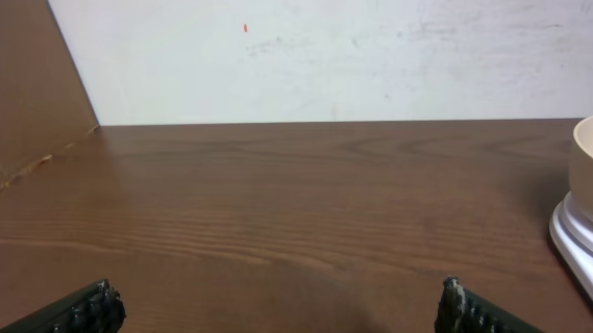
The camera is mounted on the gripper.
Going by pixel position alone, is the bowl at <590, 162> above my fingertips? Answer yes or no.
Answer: Yes.
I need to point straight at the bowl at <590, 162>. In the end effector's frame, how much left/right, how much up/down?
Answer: 9.0 inches right and 0.9 inches down.
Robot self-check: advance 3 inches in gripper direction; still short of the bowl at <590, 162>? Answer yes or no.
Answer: Yes.
